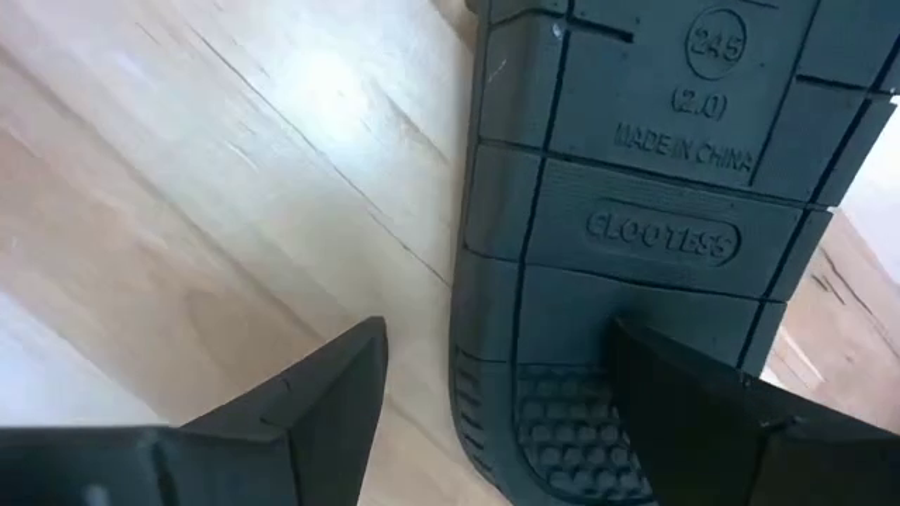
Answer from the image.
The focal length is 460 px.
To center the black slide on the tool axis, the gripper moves 3 cm right and 5 cm up.
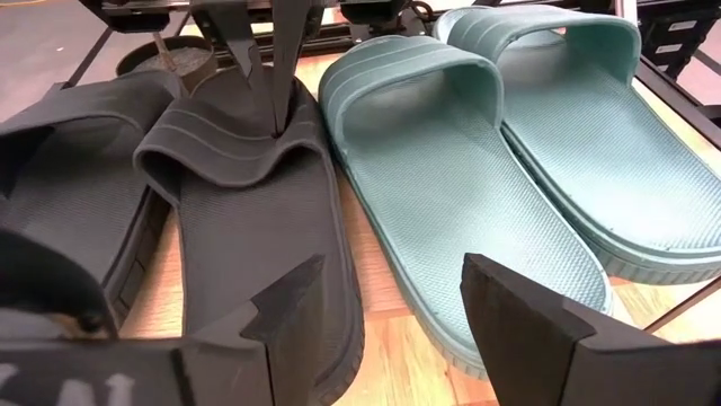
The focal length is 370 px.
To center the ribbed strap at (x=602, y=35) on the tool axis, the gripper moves 15 cm right and 8 cm up.
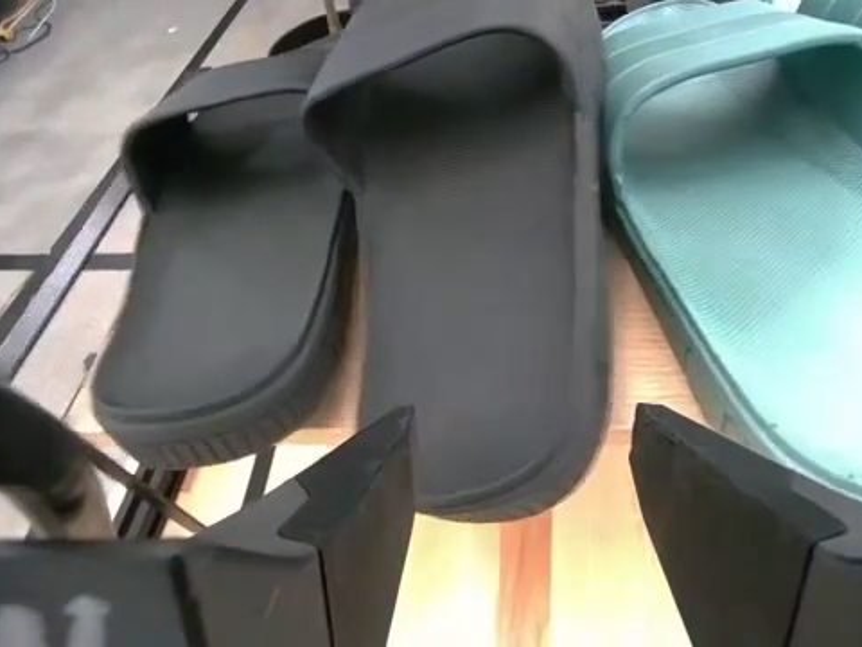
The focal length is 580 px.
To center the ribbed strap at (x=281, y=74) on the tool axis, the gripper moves 9 cm left and 7 cm up.
